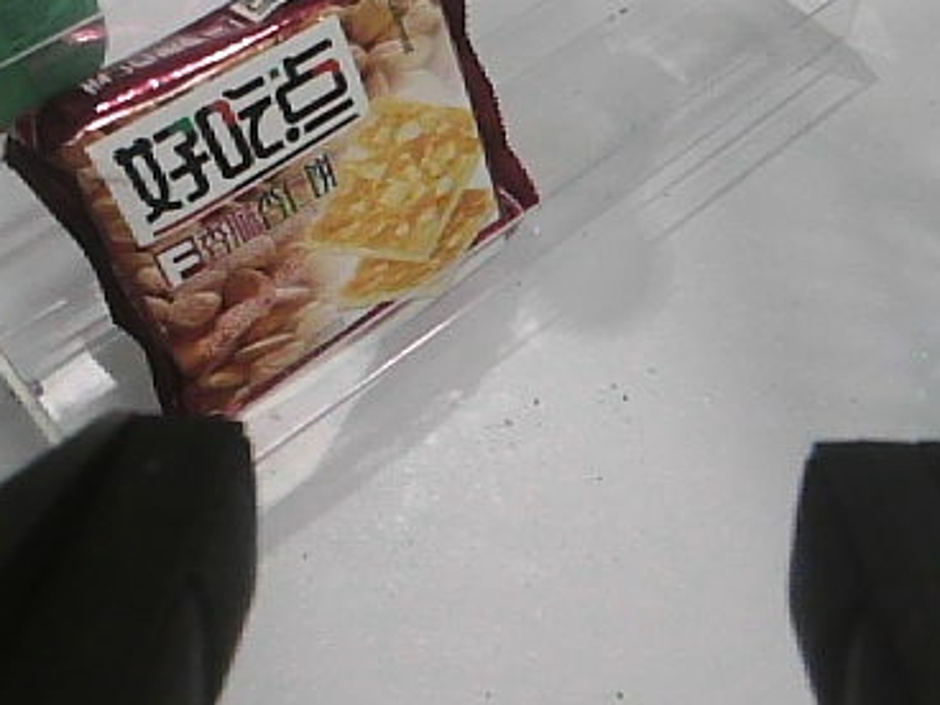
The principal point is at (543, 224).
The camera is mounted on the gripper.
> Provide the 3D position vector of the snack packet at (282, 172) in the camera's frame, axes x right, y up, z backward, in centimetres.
[-7.7, 1.5, -37.0]
